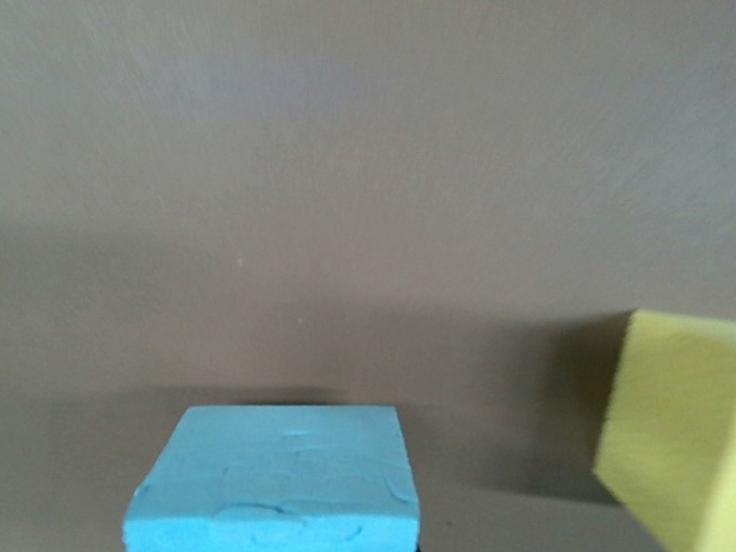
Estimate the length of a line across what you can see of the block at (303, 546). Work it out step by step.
Physical span ≈ 6.1 cm
Edges: (126, 546), (416, 546)
Apparent span = 416 − 126 = 290 px
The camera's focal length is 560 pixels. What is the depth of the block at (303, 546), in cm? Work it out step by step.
Distance = focal length × physical span ÷ apparent span = 560 × 6.1 ÷ 290 = 11.8 cm
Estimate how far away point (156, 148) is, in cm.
17.5
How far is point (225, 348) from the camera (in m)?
0.191
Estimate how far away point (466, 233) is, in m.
0.179
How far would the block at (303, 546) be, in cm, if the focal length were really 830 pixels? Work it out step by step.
Distance = focal length × physical span ÷ apparent span = 830 × 6.1 ÷ 290 = 17.5 cm
